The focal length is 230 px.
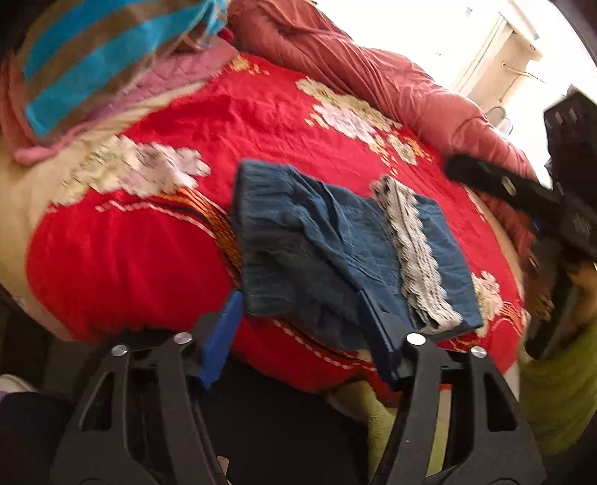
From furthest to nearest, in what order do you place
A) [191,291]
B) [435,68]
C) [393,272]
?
[435,68] → [393,272] → [191,291]

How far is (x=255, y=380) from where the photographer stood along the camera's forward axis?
13.4 centimetres

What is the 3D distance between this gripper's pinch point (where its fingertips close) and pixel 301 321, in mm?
22

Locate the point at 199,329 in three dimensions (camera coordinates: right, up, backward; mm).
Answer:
(-39, -35, -79)

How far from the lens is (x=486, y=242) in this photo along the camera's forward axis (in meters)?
0.452

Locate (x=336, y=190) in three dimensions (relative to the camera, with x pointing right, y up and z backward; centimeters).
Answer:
(4.4, 5.5, -25.5)

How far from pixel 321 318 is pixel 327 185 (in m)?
0.158

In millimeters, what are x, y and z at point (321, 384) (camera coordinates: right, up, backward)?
(18, -114, -154)

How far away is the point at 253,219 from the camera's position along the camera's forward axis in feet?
0.455

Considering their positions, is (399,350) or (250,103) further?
(250,103)

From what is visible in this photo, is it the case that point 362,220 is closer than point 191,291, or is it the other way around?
point 191,291

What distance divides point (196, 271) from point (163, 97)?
363mm

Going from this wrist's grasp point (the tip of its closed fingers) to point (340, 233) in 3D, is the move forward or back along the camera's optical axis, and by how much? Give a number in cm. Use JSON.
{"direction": "forward", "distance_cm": 3.3}

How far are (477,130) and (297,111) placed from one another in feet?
2.525

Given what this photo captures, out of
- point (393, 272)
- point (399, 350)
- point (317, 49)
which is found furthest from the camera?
point (317, 49)

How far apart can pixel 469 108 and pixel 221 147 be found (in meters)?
0.977

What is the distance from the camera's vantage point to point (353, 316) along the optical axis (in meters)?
0.146

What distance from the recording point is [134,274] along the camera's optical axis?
0.126 metres

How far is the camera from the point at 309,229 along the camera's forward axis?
0.141m

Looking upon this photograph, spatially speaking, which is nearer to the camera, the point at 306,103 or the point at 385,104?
the point at 306,103

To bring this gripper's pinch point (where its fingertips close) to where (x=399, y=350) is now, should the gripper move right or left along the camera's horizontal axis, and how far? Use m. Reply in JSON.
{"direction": "right", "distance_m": 0.036}

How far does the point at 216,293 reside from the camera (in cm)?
13.7

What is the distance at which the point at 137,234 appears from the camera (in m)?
0.140

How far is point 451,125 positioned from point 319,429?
0.940 m

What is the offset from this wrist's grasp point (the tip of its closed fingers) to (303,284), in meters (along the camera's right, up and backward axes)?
(0.004, 0.007, -0.011)

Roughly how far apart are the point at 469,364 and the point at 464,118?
38.74 inches

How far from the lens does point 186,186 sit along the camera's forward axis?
169 mm
